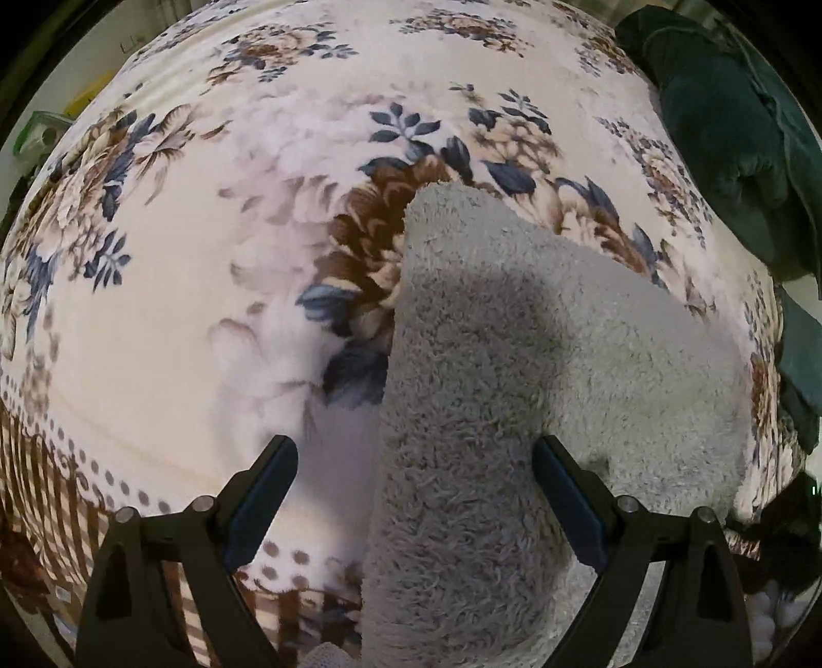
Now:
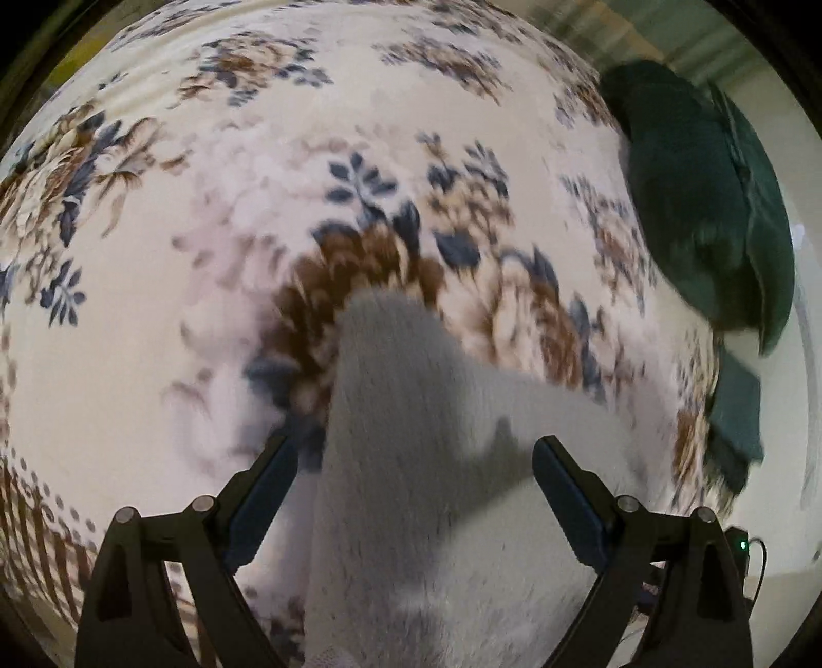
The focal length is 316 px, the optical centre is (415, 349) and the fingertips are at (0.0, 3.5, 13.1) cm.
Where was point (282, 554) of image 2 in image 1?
[338, 507]
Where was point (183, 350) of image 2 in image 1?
[233, 287]
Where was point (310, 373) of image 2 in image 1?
[372, 298]
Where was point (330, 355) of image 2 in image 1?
[392, 278]
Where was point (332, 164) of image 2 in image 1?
[373, 113]
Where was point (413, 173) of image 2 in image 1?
[454, 114]
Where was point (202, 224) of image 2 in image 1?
[248, 175]
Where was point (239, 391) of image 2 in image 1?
[293, 320]
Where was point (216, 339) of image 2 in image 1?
[267, 272]
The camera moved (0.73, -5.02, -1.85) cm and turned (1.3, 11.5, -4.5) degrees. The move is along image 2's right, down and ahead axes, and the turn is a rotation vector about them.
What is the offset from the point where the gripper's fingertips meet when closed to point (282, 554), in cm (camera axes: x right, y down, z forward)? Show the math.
Same point in image 1: (338, 507)
Lens distortion: too large to triangulate
Depth by eye ≈ 17.4 cm
Right of the camera ≈ -9.4 cm
Down from the camera ≈ 14.5 cm
From the fingertips = (right, down, depth) − fingertips = (-9.4, 14.5, 17.4) − (0.0, 3.5, 13.1) = (-9.4, 11.0, 4.3) cm
Is that point where the fingertips would close? no
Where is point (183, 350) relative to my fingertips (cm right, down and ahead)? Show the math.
Same point in image 1: (233, 287)
Lens distortion: too large to triangulate
Depth by eye ≈ 17.7 cm
Right of the camera ≈ -16.2 cm
Down from the camera ≈ 0.1 cm
From the fingertips = (right, down, depth) − fingertips = (-16.2, 0.1, 17.7) − (0.0, 3.5, 13.1) = (-16.2, -3.4, 4.6) cm
Is that point where the fingertips would close? no
